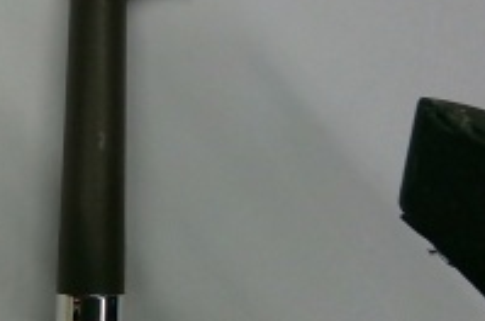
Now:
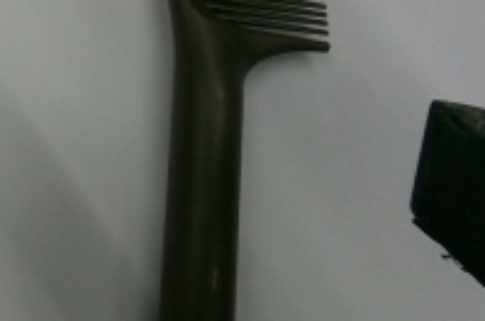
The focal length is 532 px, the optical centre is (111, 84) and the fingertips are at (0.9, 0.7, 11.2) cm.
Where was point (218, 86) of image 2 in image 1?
out of view
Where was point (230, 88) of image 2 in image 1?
out of view
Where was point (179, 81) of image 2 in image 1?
[72, 0]
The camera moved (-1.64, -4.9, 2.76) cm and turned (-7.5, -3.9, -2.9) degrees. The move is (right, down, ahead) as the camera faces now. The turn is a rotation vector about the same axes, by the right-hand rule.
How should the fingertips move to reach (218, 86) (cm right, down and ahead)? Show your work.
In image 1: out of view, so can't triangulate
Estimated depth: about 13.6 cm
Right of the camera = (x - centre x) * depth / focal length = (218 - 111) * 13.6 / 532 = 2.7 cm
Down from the camera = (y - centre y) * depth / focal length = (86 - 84) * 13.6 / 532 = 0.1 cm
From the fingertips = (right, down, depth) - fingertips = (2.7, 0.1, 13.6) - (0.9, 0.7, 11.2) = (1.8, -0.6, 2.4) cm
Between the fingers? no
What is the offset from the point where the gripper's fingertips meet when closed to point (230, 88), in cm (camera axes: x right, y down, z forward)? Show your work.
In image 1: out of view, so can't triangulate
Estimated depth: about 13.9 cm
Right of the camera = (x - centre x) * depth / focal length = (230 - 111) * 13.9 / 532 = 3.1 cm
Down from the camera = (y - centre y) * depth / focal length = (88 - 84) * 13.9 / 532 = 0.1 cm
From the fingertips = (right, down, depth) - fingertips = (3.1, 0.1, 13.9) - (0.9, 0.7, 11.2) = (2.2, -0.6, 2.7) cm
Between the fingers? no
